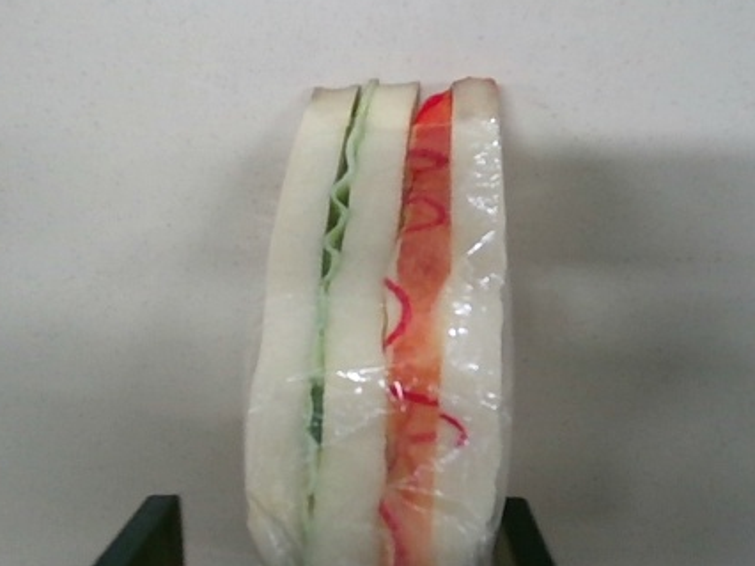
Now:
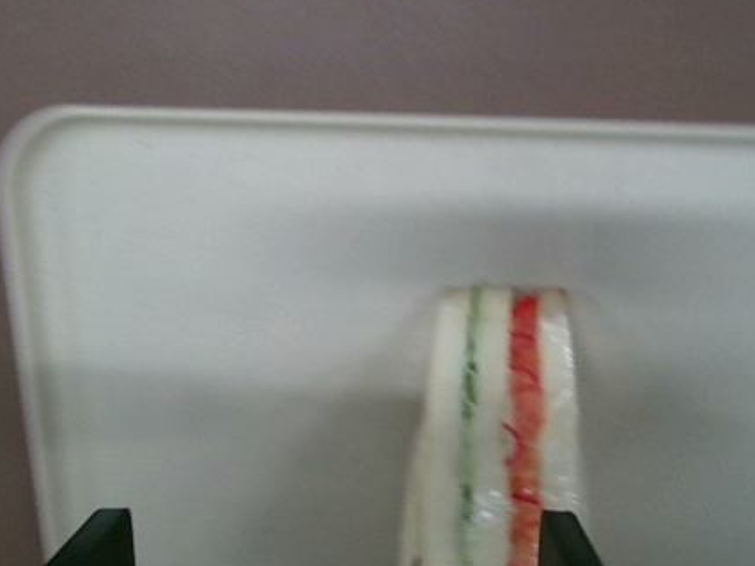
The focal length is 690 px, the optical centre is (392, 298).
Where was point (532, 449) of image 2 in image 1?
[429, 319]
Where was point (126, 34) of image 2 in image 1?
out of view
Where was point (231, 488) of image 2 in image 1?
[43, 411]
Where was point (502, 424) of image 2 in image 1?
[384, 283]
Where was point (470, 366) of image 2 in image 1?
[340, 198]
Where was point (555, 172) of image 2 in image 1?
out of view
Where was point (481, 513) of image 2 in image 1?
[337, 425]
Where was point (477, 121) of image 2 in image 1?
out of view
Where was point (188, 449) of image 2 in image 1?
out of view
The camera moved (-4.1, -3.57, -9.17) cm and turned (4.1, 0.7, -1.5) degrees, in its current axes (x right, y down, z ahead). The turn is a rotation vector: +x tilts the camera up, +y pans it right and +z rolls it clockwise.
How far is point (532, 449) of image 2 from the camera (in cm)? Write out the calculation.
Match in image 1: (429, 319)
Lens distortion: small
With the camera's turn undone = (429, 319) rotated by (-4.1, -0.7, 1.5) degrees = (419, 369)
Shift in x = 419 - 532 = -113 px
Pixels from centre = 419 - 392 = 27 px
Depth = (focal length * move right - pixels from centre * move ahead) / shift = (690 * (-4.1) - 27 * (-9.17)) / (-113) = (-2829 - (-247.59)) / (-113) = -2581.41 / (-113) = 22.8 cm
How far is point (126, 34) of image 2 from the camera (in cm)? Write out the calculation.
Match in image 1: out of view, so can't triangulate
Depth ~ 24.9 cm
